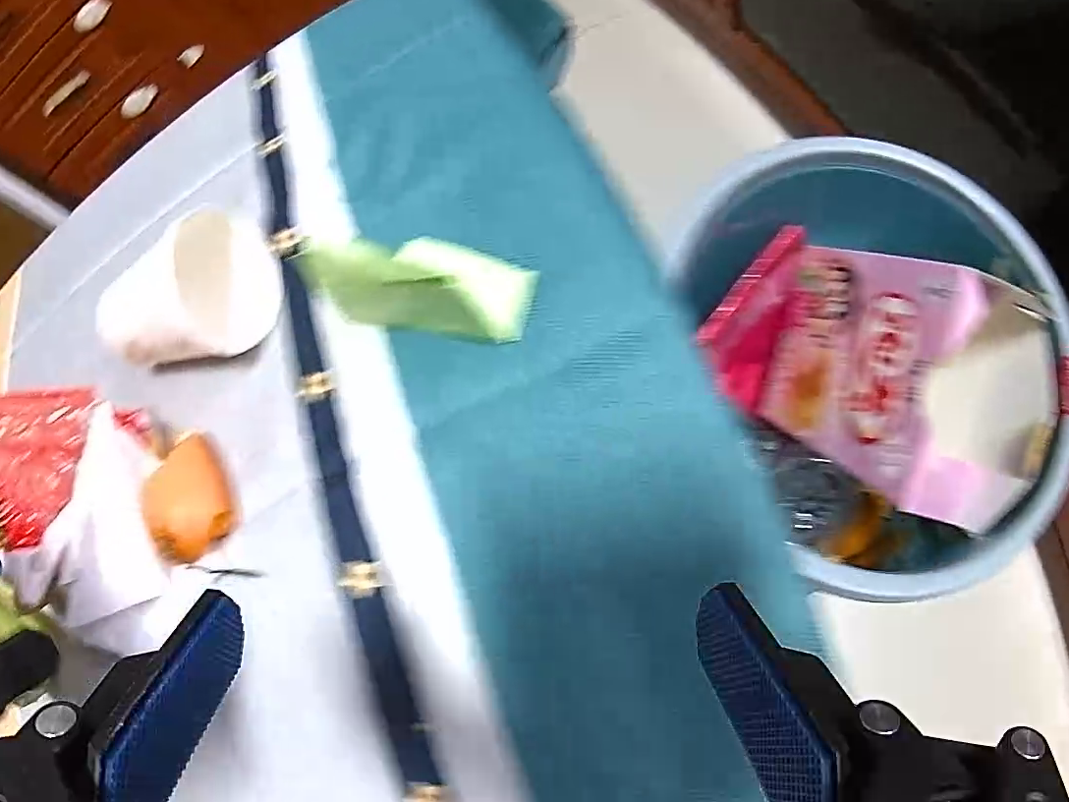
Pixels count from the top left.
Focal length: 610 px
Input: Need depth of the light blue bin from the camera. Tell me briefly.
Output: Looks like 27.2 centimeters.
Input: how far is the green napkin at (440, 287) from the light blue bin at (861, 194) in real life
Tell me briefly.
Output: ~25.7 centimeters
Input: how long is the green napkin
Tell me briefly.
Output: I'd put the green napkin at 9.4 centimeters.
